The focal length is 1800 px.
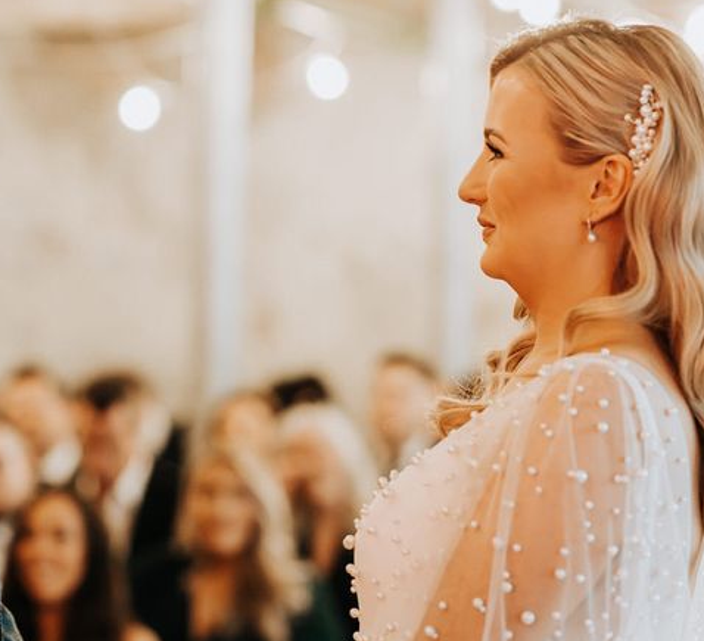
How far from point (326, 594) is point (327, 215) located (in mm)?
6103

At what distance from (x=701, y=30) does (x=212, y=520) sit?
4.73 m

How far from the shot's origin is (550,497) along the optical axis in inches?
84.5

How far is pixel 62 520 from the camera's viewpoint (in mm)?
4470

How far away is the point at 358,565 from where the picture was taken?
8.00 feet

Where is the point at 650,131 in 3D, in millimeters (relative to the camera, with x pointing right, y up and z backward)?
(374, 236, -2265)

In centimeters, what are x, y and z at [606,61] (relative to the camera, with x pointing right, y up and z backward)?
(33, 33, -232)

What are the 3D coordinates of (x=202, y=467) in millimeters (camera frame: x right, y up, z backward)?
(-417, -411, -5016)

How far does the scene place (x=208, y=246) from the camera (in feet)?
22.9

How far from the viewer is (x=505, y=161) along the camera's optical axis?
233 cm

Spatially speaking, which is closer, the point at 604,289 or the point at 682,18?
the point at 604,289

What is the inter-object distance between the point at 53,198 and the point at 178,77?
1.00 metres

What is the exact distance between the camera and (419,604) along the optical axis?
2.27 meters

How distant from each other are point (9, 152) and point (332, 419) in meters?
4.68

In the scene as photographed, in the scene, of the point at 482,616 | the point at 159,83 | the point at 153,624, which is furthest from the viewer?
the point at 159,83

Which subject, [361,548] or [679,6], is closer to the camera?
[361,548]

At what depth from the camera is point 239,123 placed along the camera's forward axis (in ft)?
23.1

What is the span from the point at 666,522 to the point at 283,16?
25.7 feet

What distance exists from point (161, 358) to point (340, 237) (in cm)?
132

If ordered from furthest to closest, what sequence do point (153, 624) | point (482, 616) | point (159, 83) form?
point (159, 83) > point (153, 624) > point (482, 616)

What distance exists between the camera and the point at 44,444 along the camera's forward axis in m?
6.66

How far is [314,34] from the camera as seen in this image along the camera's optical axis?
10.2m

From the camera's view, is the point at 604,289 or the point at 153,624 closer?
the point at 604,289
